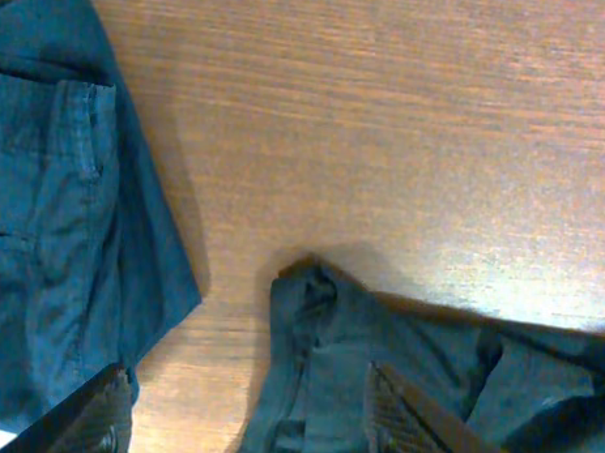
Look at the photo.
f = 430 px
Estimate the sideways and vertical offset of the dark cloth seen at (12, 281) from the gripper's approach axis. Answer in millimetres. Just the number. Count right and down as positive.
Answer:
(-151, 73)
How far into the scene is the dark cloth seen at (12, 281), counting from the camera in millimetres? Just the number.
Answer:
269
